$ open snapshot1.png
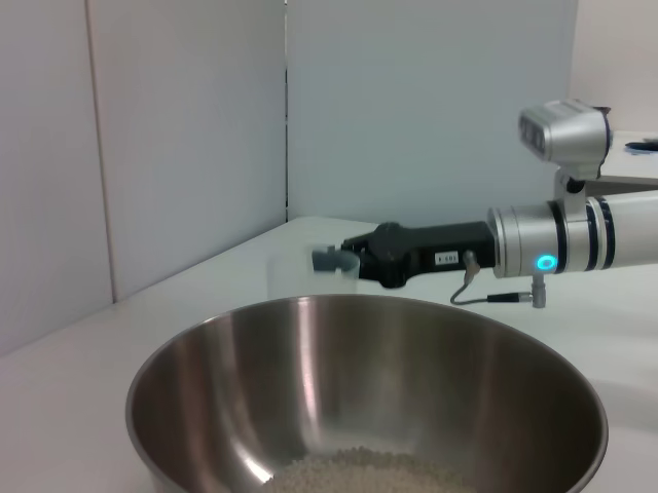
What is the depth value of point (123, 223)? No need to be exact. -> It's 62 cm away.
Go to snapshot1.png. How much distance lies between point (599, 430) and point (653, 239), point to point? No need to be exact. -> The distance is about 23 cm.
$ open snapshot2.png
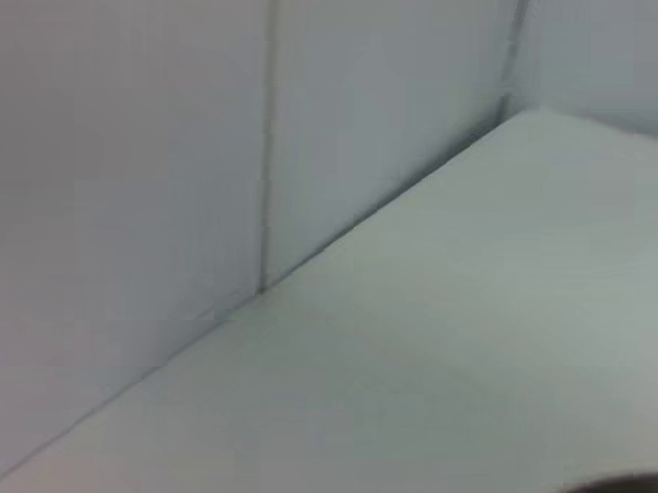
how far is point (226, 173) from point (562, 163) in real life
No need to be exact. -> It's about 34 cm.
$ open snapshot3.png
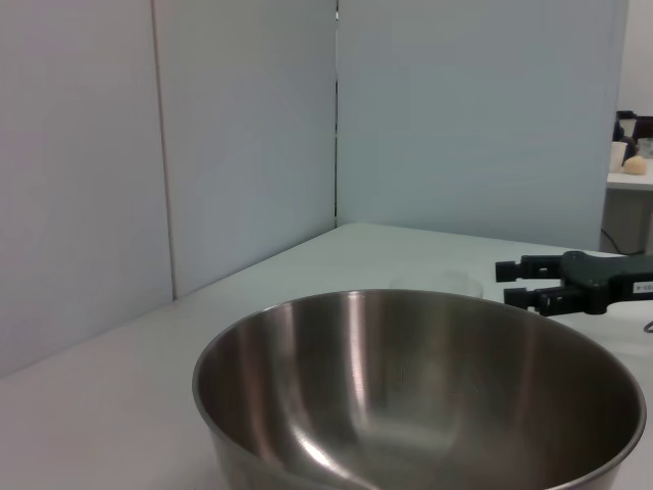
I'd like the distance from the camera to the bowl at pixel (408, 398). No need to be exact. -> Close to 41 cm.
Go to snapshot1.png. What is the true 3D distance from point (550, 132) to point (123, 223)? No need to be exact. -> It's about 41 cm.
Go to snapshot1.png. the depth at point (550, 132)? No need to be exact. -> Close to 40 cm.
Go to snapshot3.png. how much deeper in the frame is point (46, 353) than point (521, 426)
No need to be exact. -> The gap is 16 cm.
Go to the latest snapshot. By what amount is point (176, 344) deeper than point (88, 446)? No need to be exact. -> It's 15 cm farther away.
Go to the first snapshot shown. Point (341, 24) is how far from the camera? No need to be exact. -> 89 cm or so.
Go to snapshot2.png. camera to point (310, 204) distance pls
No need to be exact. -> Estimated at 57 cm.
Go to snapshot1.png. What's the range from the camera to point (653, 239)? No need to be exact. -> 44 cm or so.
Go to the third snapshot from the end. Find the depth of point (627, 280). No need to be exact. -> Estimated at 71 cm.
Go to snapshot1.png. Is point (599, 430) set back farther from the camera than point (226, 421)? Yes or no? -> No
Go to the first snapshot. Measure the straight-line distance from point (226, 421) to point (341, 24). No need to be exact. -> approx 68 cm
